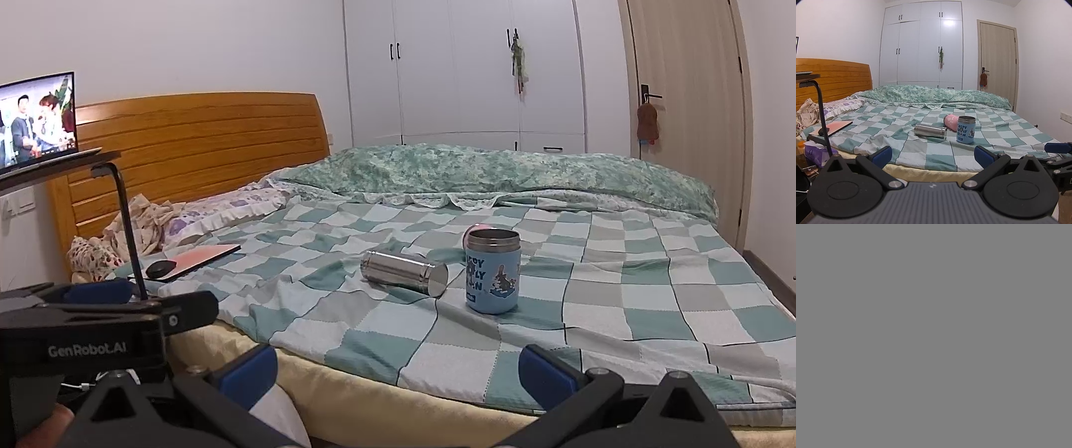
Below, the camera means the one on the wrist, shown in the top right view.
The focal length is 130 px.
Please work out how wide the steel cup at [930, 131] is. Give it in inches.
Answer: I'd say 2.2in.
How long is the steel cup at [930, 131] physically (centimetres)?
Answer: That's around 15.7cm.
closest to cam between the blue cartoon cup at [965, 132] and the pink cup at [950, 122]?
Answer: The closer one is the blue cartoon cup.
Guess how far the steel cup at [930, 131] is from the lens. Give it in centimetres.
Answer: The depth is 59.1cm.
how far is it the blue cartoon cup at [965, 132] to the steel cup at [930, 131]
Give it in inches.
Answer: Best guess: 6.3in.
